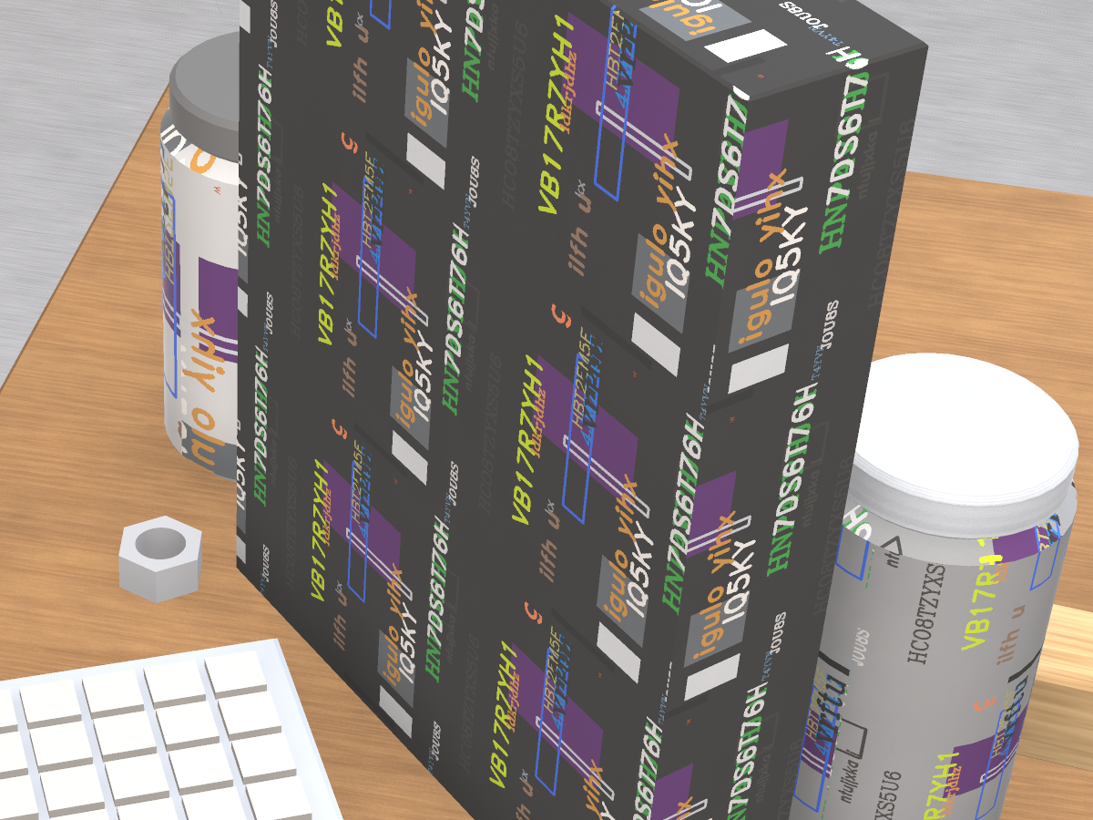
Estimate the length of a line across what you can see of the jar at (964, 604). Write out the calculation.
True span ≈ 6.4 cm
Opposite edges: (832, 580), (1048, 619)
Span in the image = √((1048 - 832)² + (619 - 580)²) = 219 px
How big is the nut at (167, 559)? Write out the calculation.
True span ≈ 2.7 cm
Opposite edges: (118, 559), (201, 559)
Span in the image = 201 - 118 = 83 px
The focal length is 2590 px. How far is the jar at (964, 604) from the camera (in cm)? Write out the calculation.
Depth = focal length · true span / span in the image = 2590 · 6.4 / 219 = 75.7 cm
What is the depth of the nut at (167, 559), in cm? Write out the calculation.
Depth = focal length · true span / span in the image = 2590 · 2.7 / 83 = 84.3 cm
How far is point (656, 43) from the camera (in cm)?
58.5
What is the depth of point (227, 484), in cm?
90.2
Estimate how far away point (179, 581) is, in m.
0.848
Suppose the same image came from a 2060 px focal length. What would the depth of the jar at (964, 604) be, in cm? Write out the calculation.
Depth = focal length · true span / span in the image = 2060 · 6.4 / 219 = 60.2 cm
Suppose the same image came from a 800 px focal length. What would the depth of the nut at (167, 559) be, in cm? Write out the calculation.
Depth = focal length · true span / span in the image = 800 · 2.7 / 83 = 26.0 cm
